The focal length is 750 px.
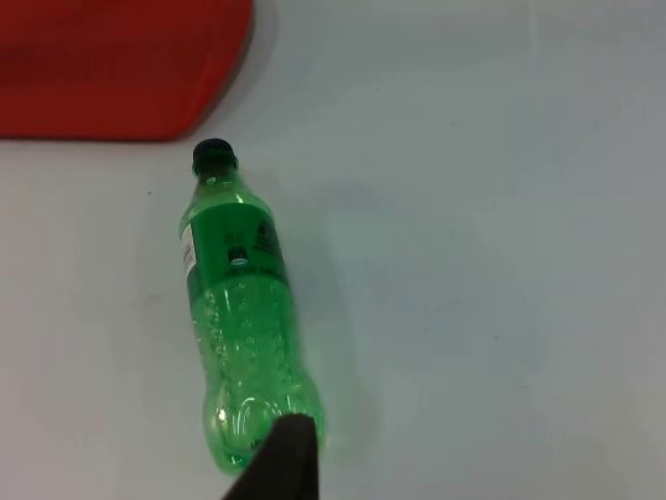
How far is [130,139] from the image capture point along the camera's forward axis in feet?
1.978

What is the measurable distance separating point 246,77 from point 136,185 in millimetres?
145

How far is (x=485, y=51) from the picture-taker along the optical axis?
2.124ft

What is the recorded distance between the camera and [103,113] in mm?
624

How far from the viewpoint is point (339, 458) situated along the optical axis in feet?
1.366

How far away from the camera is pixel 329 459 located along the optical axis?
416 mm

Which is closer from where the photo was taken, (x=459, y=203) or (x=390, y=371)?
(x=390, y=371)

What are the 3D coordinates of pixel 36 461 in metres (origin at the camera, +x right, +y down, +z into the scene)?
(-0.166, 0.119, 0.430)

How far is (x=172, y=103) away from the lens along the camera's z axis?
62.8 cm

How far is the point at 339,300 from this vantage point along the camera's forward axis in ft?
1.597

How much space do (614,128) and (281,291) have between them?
30.7 cm

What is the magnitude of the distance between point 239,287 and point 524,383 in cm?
17.4

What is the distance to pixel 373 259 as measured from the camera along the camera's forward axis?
507 millimetres

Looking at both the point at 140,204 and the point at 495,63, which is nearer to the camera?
the point at 140,204

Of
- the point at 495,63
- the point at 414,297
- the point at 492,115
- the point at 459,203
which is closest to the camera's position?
the point at 414,297

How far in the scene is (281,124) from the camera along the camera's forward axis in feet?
1.985

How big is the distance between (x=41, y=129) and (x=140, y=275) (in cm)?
18.2

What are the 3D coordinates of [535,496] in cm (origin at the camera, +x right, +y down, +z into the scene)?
(10.6, 12.9, 39.4)

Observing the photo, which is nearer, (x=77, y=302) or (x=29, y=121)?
(x=77, y=302)

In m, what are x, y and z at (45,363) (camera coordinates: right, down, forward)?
(-0.177, 0.070, 0.473)

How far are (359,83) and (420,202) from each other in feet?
0.482

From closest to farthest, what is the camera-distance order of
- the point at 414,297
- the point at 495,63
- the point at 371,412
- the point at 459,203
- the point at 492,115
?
the point at 371,412
the point at 414,297
the point at 459,203
the point at 492,115
the point at 495,63

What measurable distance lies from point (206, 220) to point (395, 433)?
0.551ft
